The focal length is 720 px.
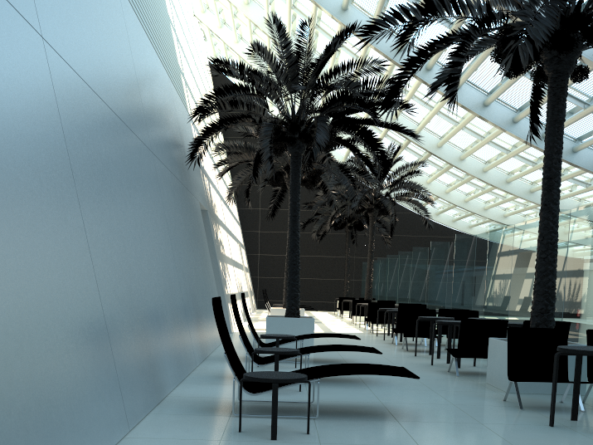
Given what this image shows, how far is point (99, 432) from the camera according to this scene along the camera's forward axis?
5.04m

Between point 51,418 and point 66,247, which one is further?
point 66,247

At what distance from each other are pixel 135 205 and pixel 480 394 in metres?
4.82

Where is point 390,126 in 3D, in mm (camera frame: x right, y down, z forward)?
(1903, -1890, 15576)

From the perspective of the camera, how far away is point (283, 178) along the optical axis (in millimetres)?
22009

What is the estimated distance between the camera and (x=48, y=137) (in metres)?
5.65

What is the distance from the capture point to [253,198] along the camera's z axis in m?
40.4

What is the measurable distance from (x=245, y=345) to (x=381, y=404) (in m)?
2.29

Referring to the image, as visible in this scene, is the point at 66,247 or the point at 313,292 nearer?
the point at 66,247

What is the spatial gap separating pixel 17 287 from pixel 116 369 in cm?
200

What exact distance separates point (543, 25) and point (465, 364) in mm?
6185

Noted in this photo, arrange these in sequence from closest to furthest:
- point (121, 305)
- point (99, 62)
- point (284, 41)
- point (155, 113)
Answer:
point (121, 305)
point (99, 62)
point (155, 113)
point (284, 41)

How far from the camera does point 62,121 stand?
6.20 metres

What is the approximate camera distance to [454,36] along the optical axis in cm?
1075

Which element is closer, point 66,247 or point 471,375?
point 66,247

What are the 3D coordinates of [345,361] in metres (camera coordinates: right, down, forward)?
(0.87, 2.41, 12.55)

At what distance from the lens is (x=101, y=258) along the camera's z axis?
6407 millimetres

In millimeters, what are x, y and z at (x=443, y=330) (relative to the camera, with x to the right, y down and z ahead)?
(3409, 2482, 16743)

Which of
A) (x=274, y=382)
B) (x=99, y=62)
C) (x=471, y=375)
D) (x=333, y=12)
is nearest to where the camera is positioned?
(x=274, y=382)

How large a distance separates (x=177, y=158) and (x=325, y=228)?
24.3 metres

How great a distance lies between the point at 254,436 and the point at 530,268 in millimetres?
9273

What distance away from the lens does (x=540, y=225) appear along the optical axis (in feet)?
32.5

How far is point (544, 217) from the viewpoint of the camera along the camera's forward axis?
9.86 meters
